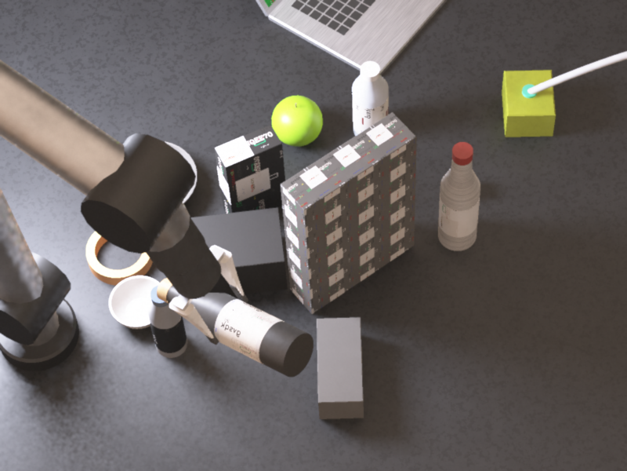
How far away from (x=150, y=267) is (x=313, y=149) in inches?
13.12

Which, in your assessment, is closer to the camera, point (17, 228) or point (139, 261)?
point (17, 228)

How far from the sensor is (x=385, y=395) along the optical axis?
2540 mm

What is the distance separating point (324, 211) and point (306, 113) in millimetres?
358

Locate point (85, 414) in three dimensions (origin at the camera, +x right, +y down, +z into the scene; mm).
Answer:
(-337, 264, 2541)

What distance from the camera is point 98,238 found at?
105.26 inches

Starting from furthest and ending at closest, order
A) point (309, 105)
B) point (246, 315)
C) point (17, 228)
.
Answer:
point (309, 105) > point (17, 228) > point (246, 315)

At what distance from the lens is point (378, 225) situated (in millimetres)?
2546

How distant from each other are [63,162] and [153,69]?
939 mm

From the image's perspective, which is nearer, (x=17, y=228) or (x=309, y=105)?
(x=17, y=228)

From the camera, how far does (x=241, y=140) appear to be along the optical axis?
2.586 metres

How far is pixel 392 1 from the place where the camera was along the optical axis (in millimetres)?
2915

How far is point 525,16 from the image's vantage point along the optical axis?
114.33 inches

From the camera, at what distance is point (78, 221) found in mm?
2720

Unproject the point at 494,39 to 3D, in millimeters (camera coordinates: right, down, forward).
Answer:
(303, -328, 2880)

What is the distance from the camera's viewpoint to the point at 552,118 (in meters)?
2.728

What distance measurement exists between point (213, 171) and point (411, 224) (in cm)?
35.3
